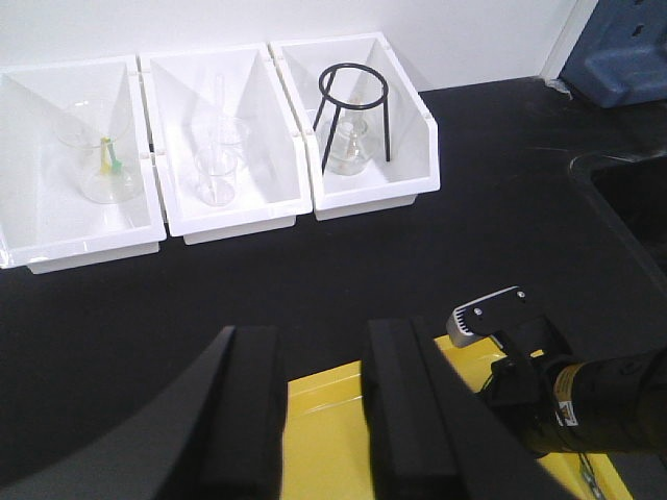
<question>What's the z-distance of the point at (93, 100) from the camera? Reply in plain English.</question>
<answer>About 621 mm.</answer>
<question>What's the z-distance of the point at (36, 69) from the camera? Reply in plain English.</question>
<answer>About 589 mm.</answer>
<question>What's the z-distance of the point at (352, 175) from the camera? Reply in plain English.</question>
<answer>About 676 mm.</answer>
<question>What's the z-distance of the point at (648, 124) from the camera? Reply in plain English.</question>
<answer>About 803 mm.</answer>
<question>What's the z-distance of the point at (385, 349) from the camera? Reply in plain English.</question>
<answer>About 105 mm.</answer>
